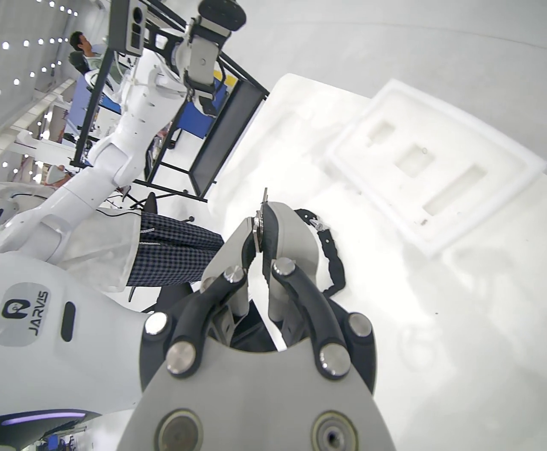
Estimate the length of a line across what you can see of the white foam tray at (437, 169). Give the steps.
True size ≈ 21.6 cm
Edge pixels: (380, 209), (474, 117)
Size in pixels = √((474 − 380)² + (209 − 117)²) = 132 px
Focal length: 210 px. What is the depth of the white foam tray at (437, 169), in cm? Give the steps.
Distance from the camera = focal length × true size / size in pixels = 210 × 21.6 / 132 = 34.4 cm
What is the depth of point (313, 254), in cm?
10.0
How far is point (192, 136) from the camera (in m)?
2.933
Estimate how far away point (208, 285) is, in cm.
8.4
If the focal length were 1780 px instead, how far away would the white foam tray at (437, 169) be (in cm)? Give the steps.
Distance from the camera = focal length × true size / size in pixels = 1780 × 21.6 / 132 = 291.3 cm
